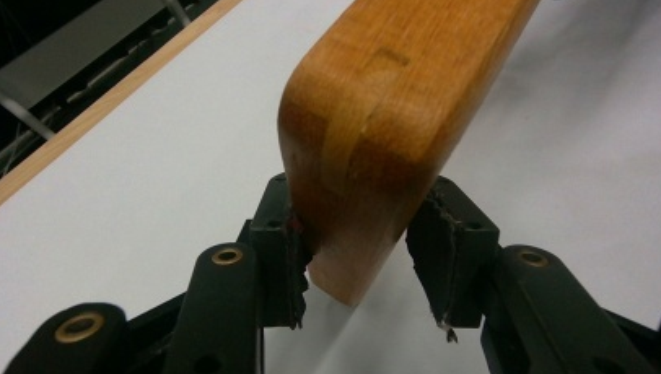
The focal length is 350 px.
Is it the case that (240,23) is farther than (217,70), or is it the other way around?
(240,23)

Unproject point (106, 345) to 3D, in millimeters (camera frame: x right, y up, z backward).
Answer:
(-34, -24, -52)

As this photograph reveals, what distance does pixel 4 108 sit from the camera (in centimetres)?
136.6

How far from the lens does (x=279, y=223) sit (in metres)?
0.078

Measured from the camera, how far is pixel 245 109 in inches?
10.30

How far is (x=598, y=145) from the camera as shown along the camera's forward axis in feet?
0.541

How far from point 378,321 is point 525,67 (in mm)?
169

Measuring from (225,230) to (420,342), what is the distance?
0.117 meters

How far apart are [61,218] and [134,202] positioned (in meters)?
0.063

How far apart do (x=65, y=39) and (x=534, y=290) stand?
1.966 meters

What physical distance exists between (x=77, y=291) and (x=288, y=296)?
0.617ft

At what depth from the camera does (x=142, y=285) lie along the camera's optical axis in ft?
0.624

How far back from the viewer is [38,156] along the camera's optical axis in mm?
329

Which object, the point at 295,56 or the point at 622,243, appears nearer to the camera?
the point at 622,243

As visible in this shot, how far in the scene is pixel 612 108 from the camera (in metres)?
0.174

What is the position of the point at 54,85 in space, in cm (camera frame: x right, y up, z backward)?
(-116.2, 42.9, -146.2)

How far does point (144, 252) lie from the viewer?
20.5cm

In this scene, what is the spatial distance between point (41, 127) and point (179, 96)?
1.506m

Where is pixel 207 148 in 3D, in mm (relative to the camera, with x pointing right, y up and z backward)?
(-86, 27, -246)

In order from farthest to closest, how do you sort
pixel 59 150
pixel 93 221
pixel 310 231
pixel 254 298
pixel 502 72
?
pixel 59 150 → pixel 93 221 → pixel 502 72 → pixel 310 231 → pixel 254 298

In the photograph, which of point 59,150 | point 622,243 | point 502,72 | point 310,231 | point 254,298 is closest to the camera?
point 254,298

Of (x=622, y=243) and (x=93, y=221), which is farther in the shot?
(x=93, y=221)

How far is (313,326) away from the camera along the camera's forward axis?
0.497 ft
